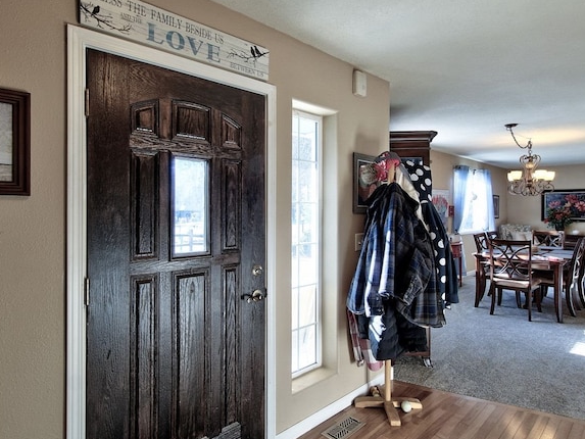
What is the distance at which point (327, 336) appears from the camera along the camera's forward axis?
2.73 meters

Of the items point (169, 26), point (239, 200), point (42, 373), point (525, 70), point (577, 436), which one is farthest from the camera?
point (525, 70)

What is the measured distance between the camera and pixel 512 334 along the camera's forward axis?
434cm

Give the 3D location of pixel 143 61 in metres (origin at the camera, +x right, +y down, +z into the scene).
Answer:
(-0.63, -0.67, 1.63)

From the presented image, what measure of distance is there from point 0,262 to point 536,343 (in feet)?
15.0

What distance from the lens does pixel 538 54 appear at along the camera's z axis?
2514 millimetres

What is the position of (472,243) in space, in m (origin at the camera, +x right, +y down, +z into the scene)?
(3.65, 0.48, 7.97)

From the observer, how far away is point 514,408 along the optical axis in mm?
2708

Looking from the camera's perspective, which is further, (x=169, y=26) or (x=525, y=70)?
(x=525, y=70)

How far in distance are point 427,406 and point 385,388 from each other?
33 centimetres

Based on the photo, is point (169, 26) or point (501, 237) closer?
point (169, 26)

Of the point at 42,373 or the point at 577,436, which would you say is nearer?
the point at 42,373

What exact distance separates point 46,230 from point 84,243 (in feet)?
0.45

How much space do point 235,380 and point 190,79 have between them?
59.4 inches

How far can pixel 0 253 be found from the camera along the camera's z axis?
4.25 ft

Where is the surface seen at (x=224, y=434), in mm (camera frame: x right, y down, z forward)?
(-342, 1071, 1961)

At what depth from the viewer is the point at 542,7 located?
1906mm

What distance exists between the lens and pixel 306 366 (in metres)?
2.65

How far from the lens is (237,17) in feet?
6.45

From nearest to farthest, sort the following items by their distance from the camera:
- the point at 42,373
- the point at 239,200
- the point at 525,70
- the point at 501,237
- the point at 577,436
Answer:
the point at 42,373, the point at 239,200, the point at 577,436, the point at 525,70, the point at 501,237

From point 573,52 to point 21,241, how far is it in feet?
10.4

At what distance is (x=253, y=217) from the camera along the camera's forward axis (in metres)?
2.08

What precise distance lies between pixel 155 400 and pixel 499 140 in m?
5.73
